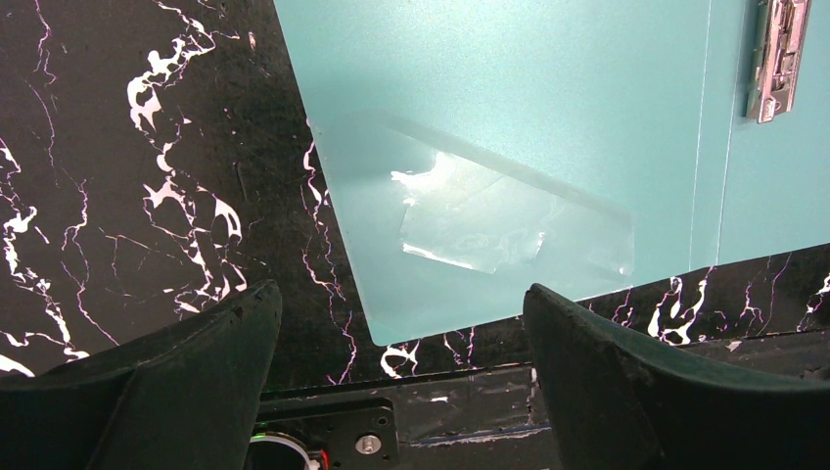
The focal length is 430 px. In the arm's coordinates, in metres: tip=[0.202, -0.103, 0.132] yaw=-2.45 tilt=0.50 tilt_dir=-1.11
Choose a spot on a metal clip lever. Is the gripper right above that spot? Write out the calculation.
Metal clip lever: pixel (770, 83)
Where the gripper would land: (379, 195)
Gap right in the image ≈ 0.230 m
Gap up in the image ≈ 0.064 m
Image right, in the arm's axes = (cos(yaw), sin(yaw)) = (cos(-2.45), sin(-2.45)) = (-0.770, -0.638)
Image up, in the arm's axes = (-sin(yaw), cos(yaw)) = (0.638, -0.770)
Move = gap right * image right + gap up * image up = 0.230 * (-0.770, -0.638) + 0.064 * (0.638, -0.770) = (-0.136, -0.196) m
Target = tip + move = (0.202, -0.103) + (-0.136, -0.196) = (0.066, -0.299) m
Distance to move = sqrt((-0.136)^2 + (-0.196)^2) = 0.239 m
Lined up (within 0.02 m)? 0.239 >= 0.02, so no
